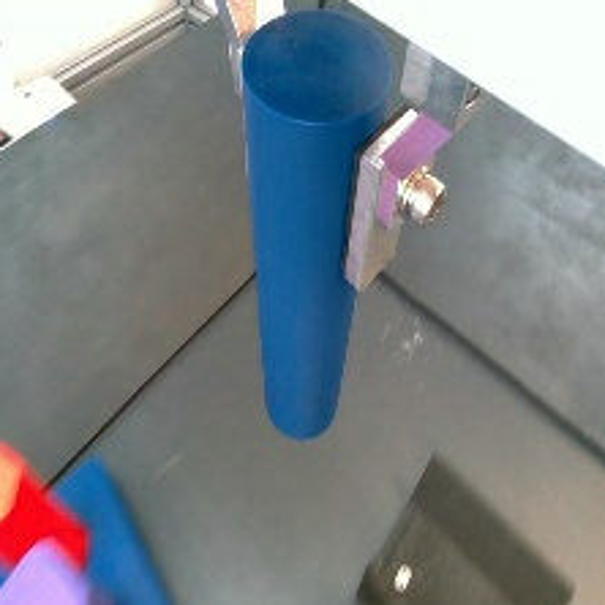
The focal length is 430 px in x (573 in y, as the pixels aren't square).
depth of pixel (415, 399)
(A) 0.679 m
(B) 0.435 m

B

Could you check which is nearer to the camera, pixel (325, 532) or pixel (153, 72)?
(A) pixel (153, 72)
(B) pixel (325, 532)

B

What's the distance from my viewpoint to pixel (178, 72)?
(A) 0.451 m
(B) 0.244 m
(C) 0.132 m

A

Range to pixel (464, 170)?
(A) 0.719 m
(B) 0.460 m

B

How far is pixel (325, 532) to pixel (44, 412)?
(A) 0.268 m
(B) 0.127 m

A

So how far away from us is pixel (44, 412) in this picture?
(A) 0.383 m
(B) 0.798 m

A

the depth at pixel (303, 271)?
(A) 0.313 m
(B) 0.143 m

B

